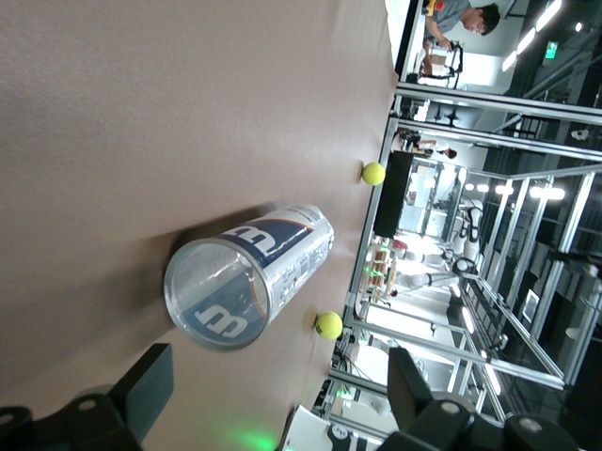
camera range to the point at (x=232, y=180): 30.0 centimeters
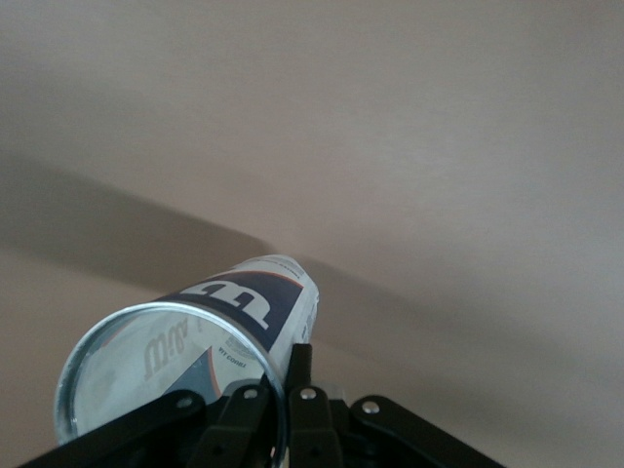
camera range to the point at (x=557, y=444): 47.7 centimeters
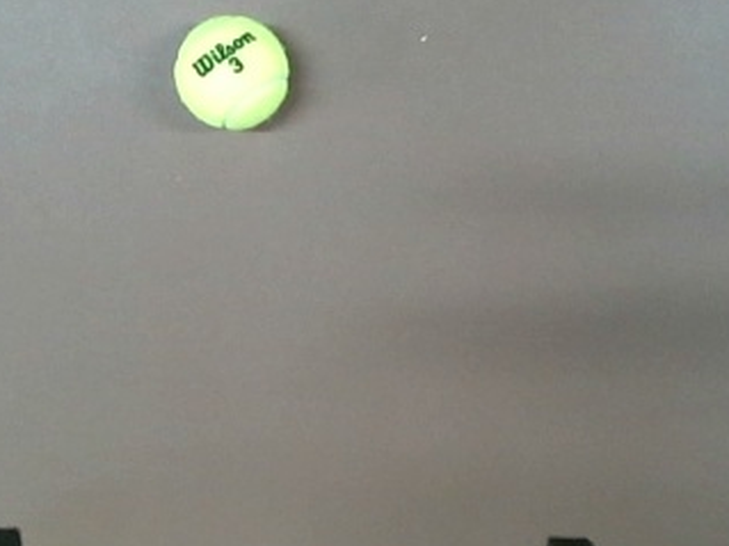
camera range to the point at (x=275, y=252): 59.7 centimeters
